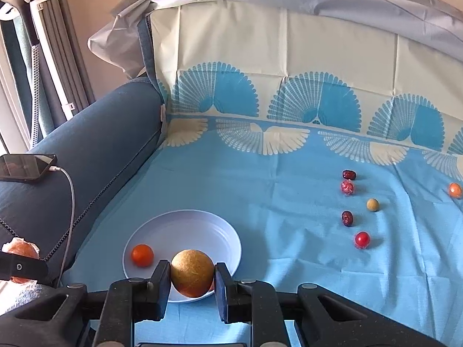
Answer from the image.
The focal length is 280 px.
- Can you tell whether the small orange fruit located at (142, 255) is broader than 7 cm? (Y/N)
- N
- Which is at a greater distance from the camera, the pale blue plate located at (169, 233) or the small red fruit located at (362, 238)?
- The pale blue plate, it's more distant.
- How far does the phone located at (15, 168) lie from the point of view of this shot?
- Estimated at 45.5 cm.
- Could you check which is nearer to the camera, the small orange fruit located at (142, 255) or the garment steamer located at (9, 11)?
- I'd say the small orange fruit.
